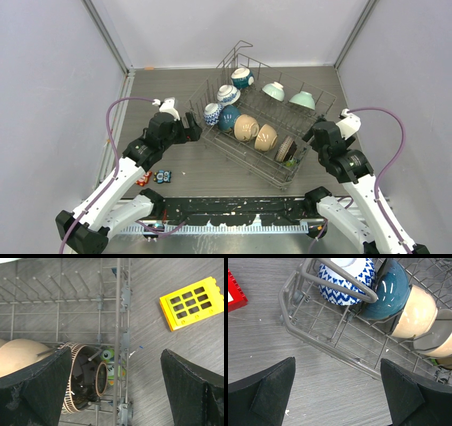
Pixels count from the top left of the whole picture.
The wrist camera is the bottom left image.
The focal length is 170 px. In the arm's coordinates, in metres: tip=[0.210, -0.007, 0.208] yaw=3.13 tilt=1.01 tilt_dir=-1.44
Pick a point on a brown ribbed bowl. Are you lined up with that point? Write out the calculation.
Brown ribbed bowl: at (84, 378)
Where the gripper would land if it went straight down: (139, 352)
Offset right in the image: about -0.062 m
Offset up in the image: about -0.034 m
Image right, in the arm's axes = (cos(yaw), sin(yaw)) = (cos(3.13), sin(3.13)) = (-1.000, 0.012)
Image up, in the arm's axes = (-sin(yaw), cos(yaw)) = (-0.012, -1.000)
Move = offset right * image right + offset up * image up = -0.062 * (-1.000, 0.012) + (-0.034) * (-0.012, -1.000) = (0.062, 0.033) m
Goal = tip + move = (0.210, -0.007) + (0.062, 0.033) = (0.272, 0.026) m
Length of the move = sqrt(0.062^2 + 0.033^2) = 0.070 m
Lined up (within 0.02 m)? 0.070 >= 0.02, so no
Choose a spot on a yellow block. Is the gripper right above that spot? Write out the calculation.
Yellow block: at (194, 302)
Where the gripper would land if it went straight down: (139, 352)
Offset right in the image: about 0.099 m
Offset up in the image: about 0.086 m
Image right, in the arm's axes = (cos(yaw), sin(yaw)) = (cos(3.13), sin(3.13)) = (-1.000, 0.012)
Image up, in the arm's axes = (-sin(yaw), cos(yaw)) = (-0.012, -1.000)
Move = offset right * image right + offset up * image up = 0.099 * (-1.000, 0.012) + 0.086 * (-0.012, -1.000) = (-0.100, -0.085) m
Goal = tip + move = (0.210, -0.007) + (-0.100, -0.085) = (0.110, -0.092) m
Length of the move = sqrt((-0.100)^2 + (-0.085)^2) = 0.131 m
Lined up (within 0.02 m)? 0.131 >= 0.02, so no
